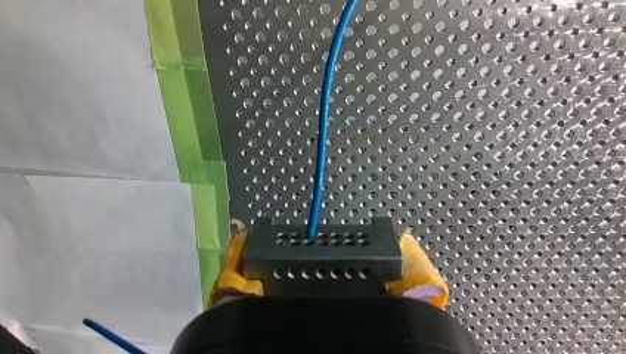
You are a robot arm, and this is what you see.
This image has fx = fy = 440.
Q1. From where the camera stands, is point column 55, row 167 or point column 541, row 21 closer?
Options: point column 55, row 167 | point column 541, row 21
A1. point column 541, row 21

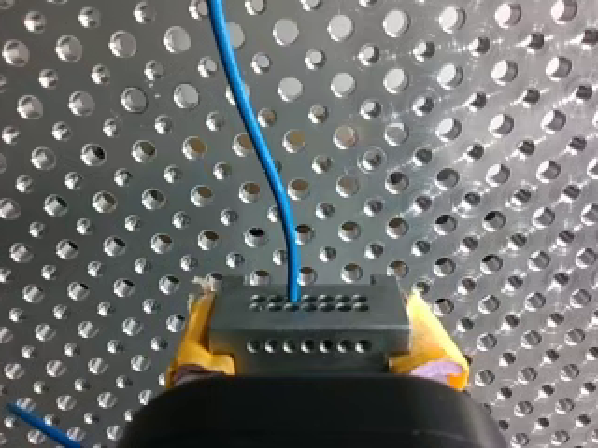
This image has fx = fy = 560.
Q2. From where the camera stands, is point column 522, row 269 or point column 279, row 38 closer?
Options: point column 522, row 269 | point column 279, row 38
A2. point column 279, row 38

